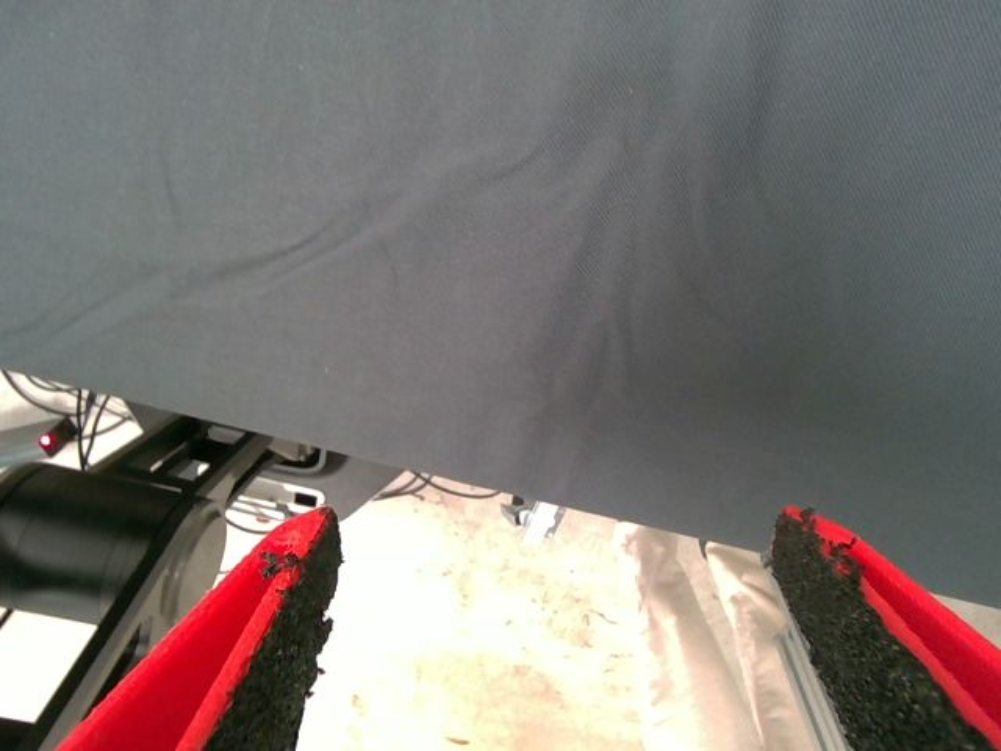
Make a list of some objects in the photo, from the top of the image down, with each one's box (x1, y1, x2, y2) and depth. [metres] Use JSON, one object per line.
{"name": "dark gray cloth", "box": [0, 0, 1001, 602], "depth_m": 0.205}
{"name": "black metal cylinder", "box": [0, 465, 181, 623], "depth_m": 0.485}

